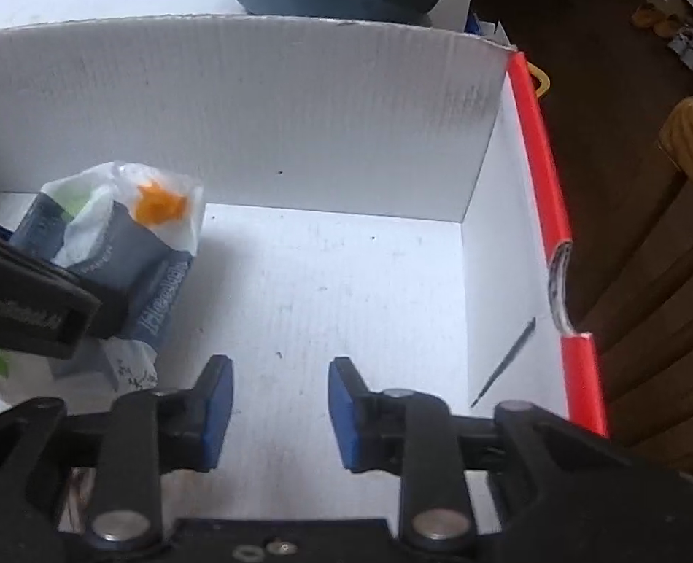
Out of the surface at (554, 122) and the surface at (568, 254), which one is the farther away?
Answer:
surface at (554, 122)
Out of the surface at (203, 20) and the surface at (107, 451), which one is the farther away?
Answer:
surface at (203, 20)
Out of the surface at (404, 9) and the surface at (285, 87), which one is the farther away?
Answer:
surface at (404, 9)
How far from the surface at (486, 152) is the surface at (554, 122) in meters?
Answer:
1.464
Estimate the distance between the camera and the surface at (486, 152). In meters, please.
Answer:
0.235
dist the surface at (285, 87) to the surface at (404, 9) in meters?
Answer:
0.167
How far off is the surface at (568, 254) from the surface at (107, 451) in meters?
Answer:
0.127
